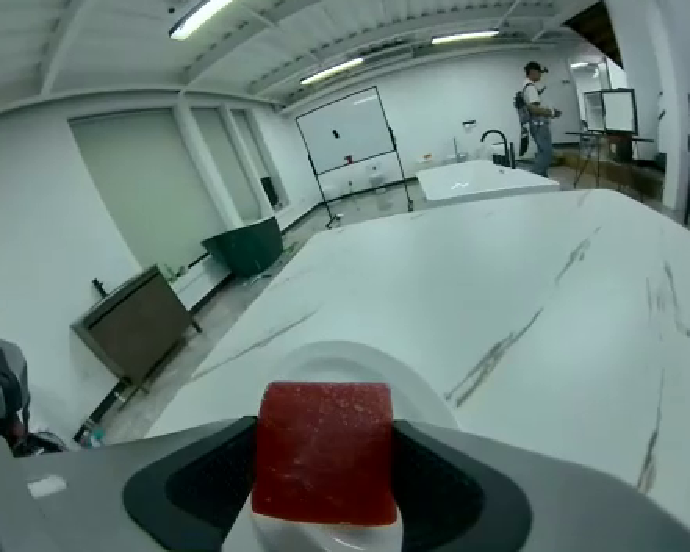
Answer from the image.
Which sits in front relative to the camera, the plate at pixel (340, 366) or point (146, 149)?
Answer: Going with the plate at pixel (340, 366).
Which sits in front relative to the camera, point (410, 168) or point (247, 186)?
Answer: Going with point (247, 186).
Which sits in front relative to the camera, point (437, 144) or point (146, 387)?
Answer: Going with point (146, 387).
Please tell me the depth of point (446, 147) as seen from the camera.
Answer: 15.5 ft.
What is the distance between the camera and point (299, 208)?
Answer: Roughly 17.5 ft from the viewpoint.
